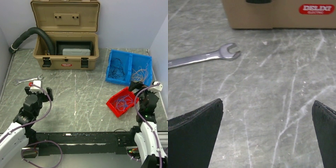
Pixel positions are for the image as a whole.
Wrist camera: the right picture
The gap from the gripper tips to the wrench seen at column 183, row 62 is around 10.4 inches.
The remaining forward travel before the fingers are even with the tan toolbox seen at column 272, row 14 is 10.0 inches.
